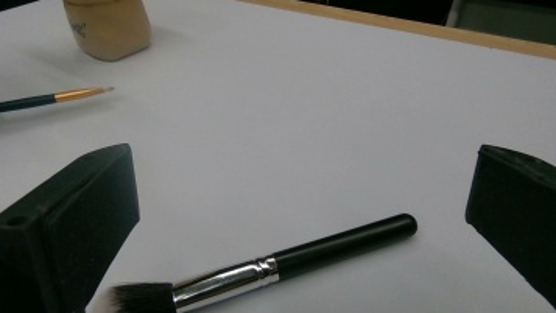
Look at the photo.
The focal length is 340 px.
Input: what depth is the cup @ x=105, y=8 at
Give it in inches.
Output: It's about 12.2 inches away.
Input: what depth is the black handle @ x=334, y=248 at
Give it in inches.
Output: It's about 6.0 inches away.
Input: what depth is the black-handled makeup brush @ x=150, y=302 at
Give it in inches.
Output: It's about 5.4 inches away.
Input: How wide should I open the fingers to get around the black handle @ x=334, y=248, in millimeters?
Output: roughly 11 millimeters
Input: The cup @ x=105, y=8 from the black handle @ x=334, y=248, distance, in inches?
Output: My estimate is 11.6 inches.
